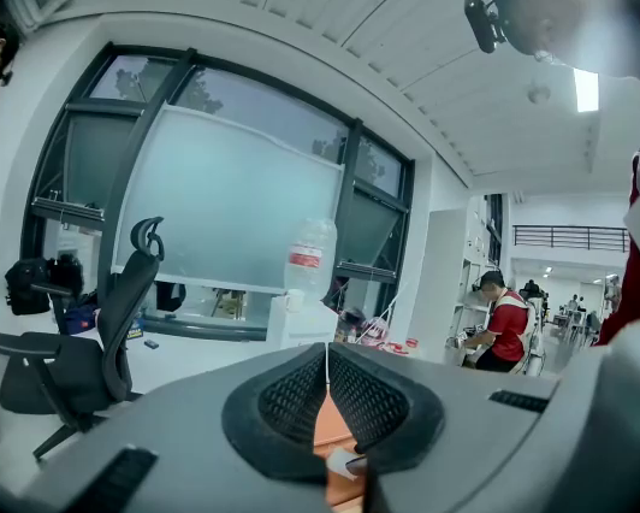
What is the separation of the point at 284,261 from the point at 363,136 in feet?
5.00

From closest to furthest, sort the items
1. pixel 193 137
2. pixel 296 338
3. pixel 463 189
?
pixel 296 338
pixel 193 137
pixel 463 189

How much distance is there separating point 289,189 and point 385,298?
1575 millimetres

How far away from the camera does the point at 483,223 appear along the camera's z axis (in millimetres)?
2861

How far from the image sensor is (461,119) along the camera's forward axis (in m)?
1.39

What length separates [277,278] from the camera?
1.43 metres

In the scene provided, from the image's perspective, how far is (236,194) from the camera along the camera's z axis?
1217 millimetres

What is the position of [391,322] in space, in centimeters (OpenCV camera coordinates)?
(79.8, 73.2, 187.8)

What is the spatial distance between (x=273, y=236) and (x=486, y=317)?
2.18 metres

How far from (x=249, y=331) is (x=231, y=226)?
0.83m

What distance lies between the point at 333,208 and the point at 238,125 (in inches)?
41.00

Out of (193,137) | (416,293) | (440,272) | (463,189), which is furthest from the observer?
(463,189)

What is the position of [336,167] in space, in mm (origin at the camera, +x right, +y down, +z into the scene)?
(149, -817, 1574)

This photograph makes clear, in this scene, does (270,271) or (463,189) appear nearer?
(270,271)

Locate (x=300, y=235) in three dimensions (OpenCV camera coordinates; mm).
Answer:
(-99, -106, 901)

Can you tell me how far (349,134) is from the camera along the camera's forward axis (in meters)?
1.59

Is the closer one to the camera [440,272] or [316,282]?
[316,282]

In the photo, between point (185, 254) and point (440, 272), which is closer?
point (185, 254)

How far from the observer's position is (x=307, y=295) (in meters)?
0.89

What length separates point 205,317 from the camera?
1.32 m

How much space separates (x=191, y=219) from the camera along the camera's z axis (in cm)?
108.8

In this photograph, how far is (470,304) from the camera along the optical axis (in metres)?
1.47

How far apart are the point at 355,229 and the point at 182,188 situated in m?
1.51
